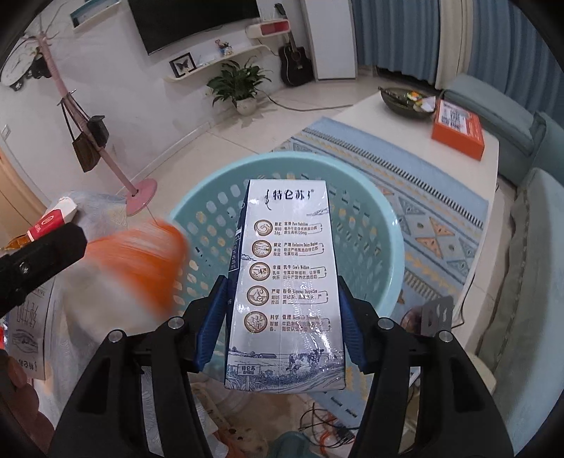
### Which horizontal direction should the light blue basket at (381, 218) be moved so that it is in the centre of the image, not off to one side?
Left.

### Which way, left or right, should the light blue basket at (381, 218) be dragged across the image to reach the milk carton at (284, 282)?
Left.

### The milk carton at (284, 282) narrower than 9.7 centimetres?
Yes.

